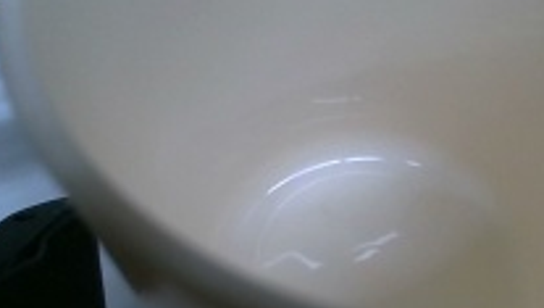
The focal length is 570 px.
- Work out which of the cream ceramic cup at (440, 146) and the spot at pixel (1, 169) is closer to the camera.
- The cream ceramic cup at (440, 146).
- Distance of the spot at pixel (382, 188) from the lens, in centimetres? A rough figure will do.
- 12 centimetres.
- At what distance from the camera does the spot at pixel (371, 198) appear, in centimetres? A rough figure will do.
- 12 centimetres.
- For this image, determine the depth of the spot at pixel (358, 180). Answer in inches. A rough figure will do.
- 5 inches.
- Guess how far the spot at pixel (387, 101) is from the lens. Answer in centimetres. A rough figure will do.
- 12 centimetres.
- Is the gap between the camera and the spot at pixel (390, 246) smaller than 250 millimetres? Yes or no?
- Yes.
